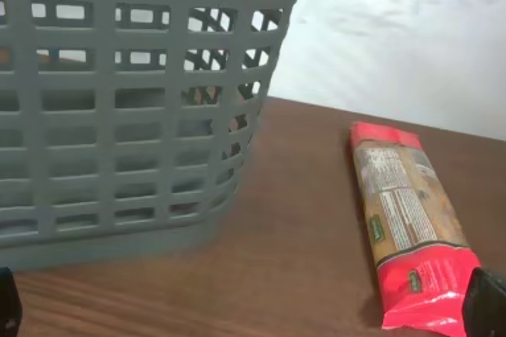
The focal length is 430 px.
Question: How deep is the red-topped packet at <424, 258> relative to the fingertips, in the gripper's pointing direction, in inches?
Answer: about 7.0 inches

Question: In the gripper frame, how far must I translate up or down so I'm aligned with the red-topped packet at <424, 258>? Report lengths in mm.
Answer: 144 millimeters down

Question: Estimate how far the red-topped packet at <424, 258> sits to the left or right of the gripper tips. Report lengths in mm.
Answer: 131 millimeters to the right

